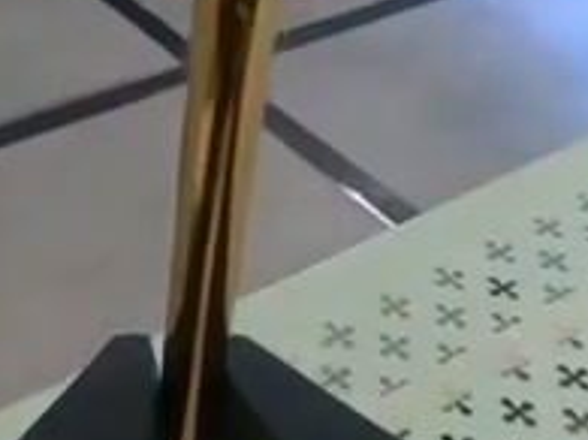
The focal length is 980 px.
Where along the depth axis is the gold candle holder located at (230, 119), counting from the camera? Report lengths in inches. ~3.2 in
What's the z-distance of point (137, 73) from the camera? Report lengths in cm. ~216.6 cm
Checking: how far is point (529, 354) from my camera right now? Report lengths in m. ~0.209 m
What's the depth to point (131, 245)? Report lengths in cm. ~171.5 cm
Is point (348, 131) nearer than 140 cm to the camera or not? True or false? false
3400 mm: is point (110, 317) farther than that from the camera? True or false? false
